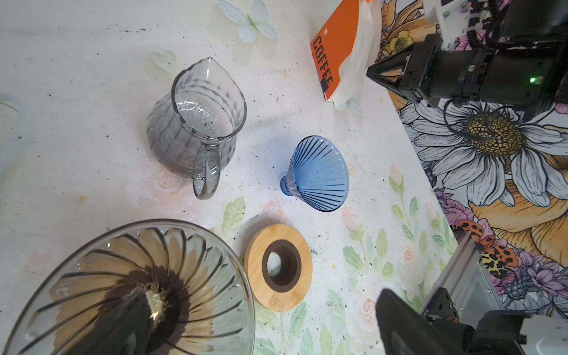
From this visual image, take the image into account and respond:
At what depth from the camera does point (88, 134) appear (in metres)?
0.239

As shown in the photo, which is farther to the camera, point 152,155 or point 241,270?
point 152,155

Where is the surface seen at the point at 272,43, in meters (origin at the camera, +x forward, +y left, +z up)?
(0.429, 0.023, 0.234)

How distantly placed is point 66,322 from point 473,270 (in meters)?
0.786

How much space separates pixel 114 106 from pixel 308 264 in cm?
31.0

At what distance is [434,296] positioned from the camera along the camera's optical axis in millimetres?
507

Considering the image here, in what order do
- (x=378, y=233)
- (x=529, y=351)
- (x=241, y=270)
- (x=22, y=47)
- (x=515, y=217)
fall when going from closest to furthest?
(x=241, y=270), (x=22, y=47), (x=529, y=351), (x=378, y=233), (x=515, y=217)

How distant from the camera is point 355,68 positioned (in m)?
0.427

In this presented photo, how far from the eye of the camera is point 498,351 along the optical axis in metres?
0.352

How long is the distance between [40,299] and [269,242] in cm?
23.0

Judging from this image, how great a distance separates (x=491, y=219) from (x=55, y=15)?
0.903 meters

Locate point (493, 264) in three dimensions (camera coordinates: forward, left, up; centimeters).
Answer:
(64.9, -53.3, -20.6)

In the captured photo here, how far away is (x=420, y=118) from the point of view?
65.5 cm

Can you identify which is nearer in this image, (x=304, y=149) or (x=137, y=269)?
(x=137, y=269)

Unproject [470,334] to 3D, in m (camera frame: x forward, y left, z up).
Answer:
(0.395, -0.288, -0.228)

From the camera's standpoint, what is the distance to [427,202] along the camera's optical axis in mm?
590

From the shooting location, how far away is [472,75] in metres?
0.298

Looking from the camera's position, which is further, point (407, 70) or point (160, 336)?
point (407, 70)

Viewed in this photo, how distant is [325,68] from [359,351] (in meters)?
0.459

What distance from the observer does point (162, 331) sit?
0.164 meters

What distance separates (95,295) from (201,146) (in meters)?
0.144

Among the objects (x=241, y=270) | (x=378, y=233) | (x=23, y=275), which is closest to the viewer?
(x=241, y=270)

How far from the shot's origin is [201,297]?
6.18 inches
